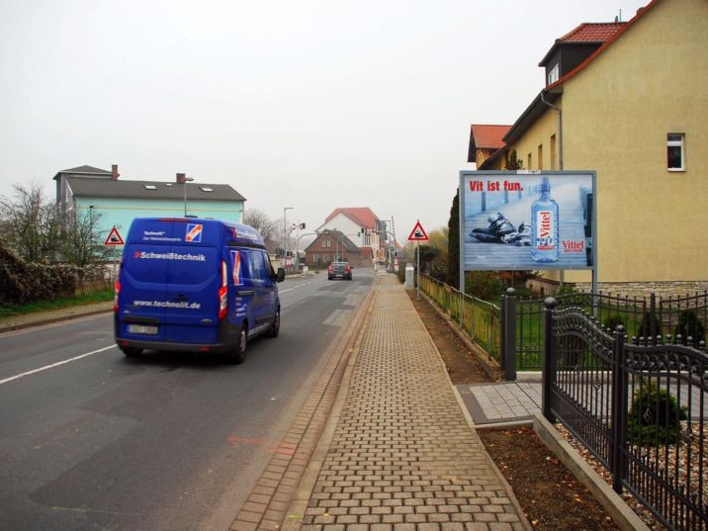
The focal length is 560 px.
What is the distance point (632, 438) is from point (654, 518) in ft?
1.79

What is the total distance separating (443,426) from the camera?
593 cm

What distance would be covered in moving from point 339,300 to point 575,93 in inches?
504

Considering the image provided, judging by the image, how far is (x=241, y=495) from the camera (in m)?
4.21

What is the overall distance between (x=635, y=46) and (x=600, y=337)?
20.6m

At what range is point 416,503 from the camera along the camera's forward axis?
398cm

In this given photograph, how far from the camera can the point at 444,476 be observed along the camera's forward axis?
4516 mm

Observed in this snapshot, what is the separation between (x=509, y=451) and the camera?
5145mm

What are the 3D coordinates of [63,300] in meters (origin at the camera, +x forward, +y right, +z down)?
(19.77, -10.33, 1.23)

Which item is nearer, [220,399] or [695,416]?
[695,416]

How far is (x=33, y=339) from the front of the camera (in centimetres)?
1202

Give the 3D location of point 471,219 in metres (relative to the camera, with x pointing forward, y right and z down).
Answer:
(11.55, 2.39, -0.95)

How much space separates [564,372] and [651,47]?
20238 millimetres

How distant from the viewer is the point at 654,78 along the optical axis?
20944 millimetres

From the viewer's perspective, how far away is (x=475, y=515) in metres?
3.78

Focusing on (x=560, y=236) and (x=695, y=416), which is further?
(x=560, y=236)

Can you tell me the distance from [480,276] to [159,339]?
13.5m

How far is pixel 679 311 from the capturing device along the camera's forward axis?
849 cm

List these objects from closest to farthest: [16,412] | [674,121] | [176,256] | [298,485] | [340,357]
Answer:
[298,485] → [16,412] → [176,256] → [340,357] → [674,121]

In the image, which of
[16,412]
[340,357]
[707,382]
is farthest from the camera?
[340,357]

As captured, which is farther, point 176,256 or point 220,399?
point 176,256

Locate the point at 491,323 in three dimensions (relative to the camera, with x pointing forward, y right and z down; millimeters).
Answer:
(9018, 2201, 932)

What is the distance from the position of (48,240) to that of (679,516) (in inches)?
1037
